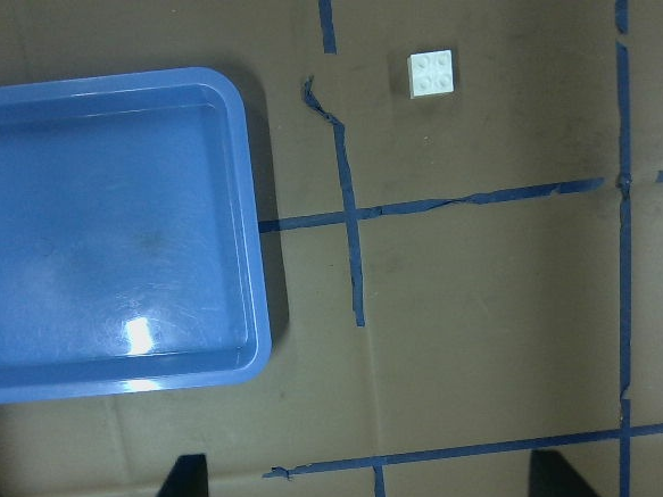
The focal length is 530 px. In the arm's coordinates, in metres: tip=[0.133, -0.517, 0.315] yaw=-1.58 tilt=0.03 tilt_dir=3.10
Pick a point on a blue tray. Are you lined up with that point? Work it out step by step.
Blue tray: at (113, 275)
Where the gripper would land: (340, 286)
Gap right in the picture ≈ -0.204 m
Gap up in the picture ≈ 0.016 m
Picture right, in the arm's axes = (cos(yaw), sin(yaw)) = (cos(-1.58), sin(-1.58)) = (-0.009, -1.000)
Picture up, in the arm's axes = (-sin(yaw), cos(yaw)) = (1.000, -0.009)
Move = gap right × picture right + gap up × picture up = -0.204 × (-0.009, -1.000) + 0.016 × (1.000, -0.009) = (0.018, 0.204) m
Goal = tip + move = (0.133, -0.517) + (0.018, 0.204) = (0.151, -0.313) m
Length of the move = √(0.018² + 0.204²) = 0.205 m
Lined up (within 0.02 m)? 0.205 ≥ 0.02, so no
